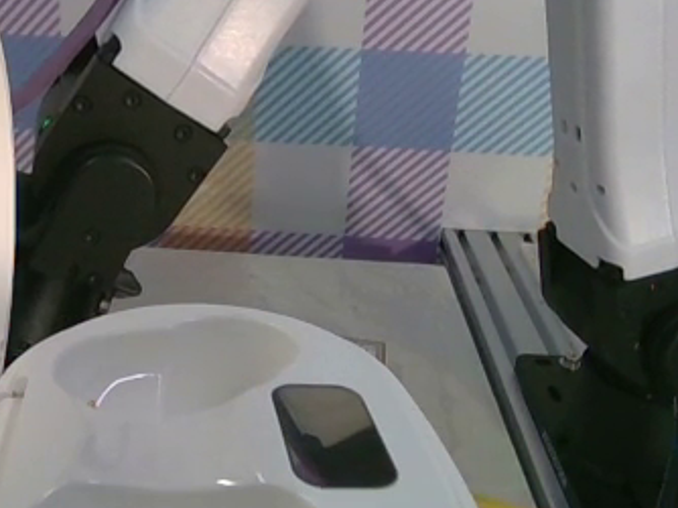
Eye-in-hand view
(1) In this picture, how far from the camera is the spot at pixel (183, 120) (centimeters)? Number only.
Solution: 28.1
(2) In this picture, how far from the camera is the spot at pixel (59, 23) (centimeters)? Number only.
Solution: 66.5
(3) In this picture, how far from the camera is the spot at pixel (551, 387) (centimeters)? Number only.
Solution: 53.7
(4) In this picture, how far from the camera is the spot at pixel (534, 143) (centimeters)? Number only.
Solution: 73.8
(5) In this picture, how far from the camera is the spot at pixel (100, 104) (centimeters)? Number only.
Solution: 26.9
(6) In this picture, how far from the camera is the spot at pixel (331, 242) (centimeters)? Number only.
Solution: 76.8
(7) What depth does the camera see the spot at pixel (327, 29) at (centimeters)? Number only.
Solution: 68.2
